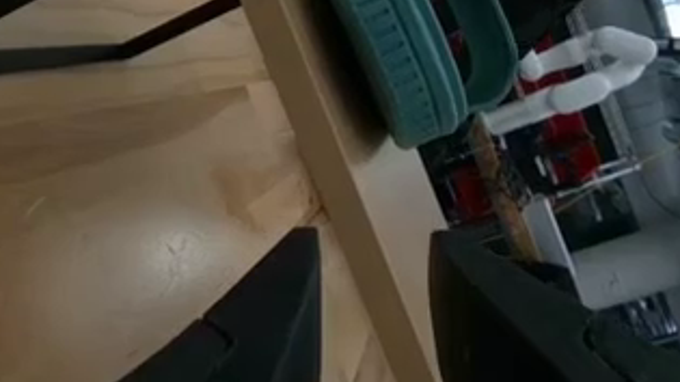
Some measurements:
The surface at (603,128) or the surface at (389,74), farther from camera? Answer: The surface at (603,128)
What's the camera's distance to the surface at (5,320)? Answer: 26.3 cm
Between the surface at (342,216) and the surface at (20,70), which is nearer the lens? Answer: The surface at (342,216)
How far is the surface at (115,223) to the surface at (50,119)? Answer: 6.1 cm
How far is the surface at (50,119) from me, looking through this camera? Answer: 32.8 cm
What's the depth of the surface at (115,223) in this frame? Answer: 35.2 cm
